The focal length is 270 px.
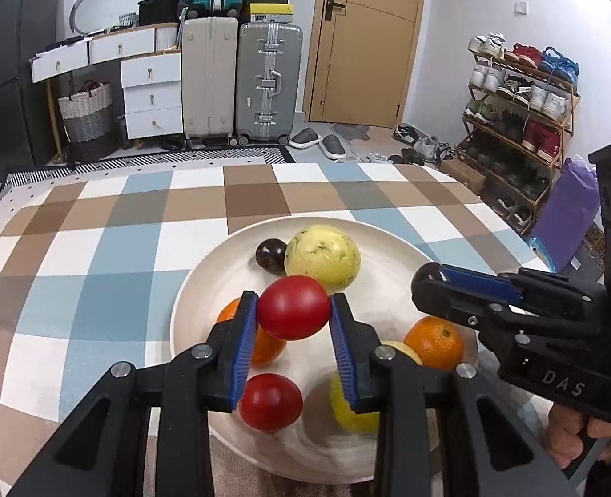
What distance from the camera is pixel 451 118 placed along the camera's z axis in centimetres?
192.6

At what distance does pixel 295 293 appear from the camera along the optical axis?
111 millimetres

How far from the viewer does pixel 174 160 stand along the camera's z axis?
1.373m

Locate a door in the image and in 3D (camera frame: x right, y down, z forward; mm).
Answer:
[368,34], at (594, -1900, 1849)

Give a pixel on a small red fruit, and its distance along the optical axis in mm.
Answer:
(270, 401), 113 mm

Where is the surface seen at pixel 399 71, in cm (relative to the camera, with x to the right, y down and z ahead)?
(95.9, -173.0, 218.3)

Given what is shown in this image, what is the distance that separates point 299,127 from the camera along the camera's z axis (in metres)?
2.054

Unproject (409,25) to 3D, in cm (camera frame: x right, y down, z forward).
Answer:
(104.7, -212.8, 184.4)

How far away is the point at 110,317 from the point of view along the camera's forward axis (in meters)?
0.158

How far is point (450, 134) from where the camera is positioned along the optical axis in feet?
6.500

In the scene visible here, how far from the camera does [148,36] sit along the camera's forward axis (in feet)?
3.263

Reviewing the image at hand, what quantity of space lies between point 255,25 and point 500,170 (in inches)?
64.50

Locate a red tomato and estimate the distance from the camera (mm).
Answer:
(292,307), 108 mm

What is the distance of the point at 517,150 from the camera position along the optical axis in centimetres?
121.5

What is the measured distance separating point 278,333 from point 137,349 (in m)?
0.110

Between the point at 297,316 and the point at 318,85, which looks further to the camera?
the point at 318,85

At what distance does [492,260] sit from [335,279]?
22.4 cm

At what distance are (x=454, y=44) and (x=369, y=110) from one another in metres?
1.117

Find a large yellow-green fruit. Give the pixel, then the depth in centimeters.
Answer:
[323, 258], 16.7 centimeters

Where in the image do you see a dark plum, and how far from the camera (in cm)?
(270, 254), 19.9 cm

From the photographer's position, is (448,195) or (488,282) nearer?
(488,282)

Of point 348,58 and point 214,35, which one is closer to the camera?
point 214,35

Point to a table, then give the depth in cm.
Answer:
[78,269], 17.9 cm
